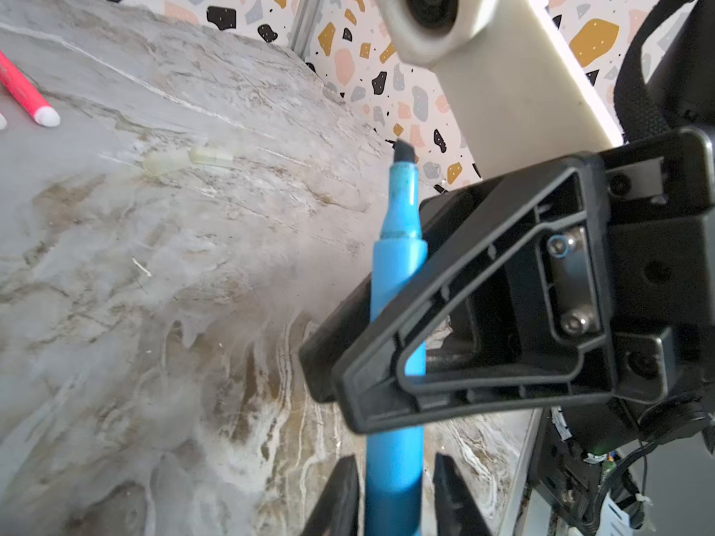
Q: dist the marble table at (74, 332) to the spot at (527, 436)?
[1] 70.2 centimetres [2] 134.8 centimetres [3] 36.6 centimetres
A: 3
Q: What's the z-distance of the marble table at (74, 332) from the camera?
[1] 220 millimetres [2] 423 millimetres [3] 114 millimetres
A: 1
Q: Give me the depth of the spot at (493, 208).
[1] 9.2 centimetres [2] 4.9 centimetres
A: 1
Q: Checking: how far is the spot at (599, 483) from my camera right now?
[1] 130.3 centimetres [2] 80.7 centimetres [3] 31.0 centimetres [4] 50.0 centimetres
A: 3
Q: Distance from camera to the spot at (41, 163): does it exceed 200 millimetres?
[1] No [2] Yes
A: 2
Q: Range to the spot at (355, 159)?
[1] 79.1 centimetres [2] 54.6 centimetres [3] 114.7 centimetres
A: 2
